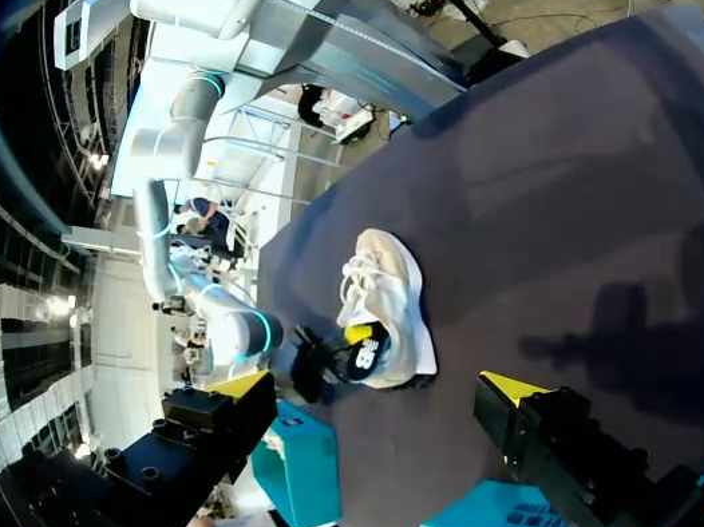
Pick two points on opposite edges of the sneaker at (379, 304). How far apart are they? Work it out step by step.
Physical size ≈ 26.3 cm
Opposite edges: (367, 230), (394, 386)
Size in pixels = sqrt((394 - 367)^2 + (386 - 230)^2) = 158 px
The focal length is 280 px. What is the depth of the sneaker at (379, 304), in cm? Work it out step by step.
Depth = focal length * physical size / size in pixels = 280 * 26.3 / 158 = 46.6 cm
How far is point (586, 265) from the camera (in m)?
0.267
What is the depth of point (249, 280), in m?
1.713
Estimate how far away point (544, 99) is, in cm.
31.3
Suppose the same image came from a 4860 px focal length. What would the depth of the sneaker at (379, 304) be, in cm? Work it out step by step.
Depth = focal length * physical size / size in pixels = 4860 * 26.3 / 158 = 809.0 cm
